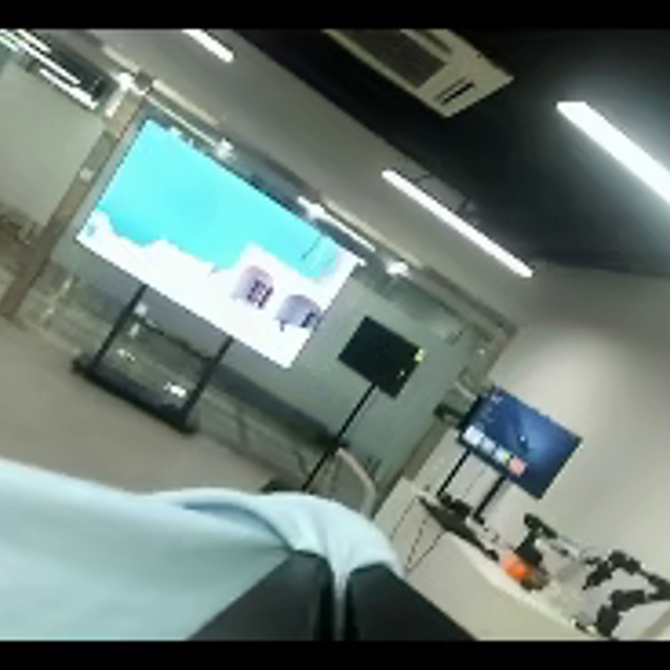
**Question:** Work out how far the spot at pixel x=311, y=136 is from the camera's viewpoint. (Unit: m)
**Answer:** 4.9

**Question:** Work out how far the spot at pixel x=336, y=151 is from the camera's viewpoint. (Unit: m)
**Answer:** 4.9

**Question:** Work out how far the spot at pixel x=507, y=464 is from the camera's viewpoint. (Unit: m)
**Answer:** 3.7

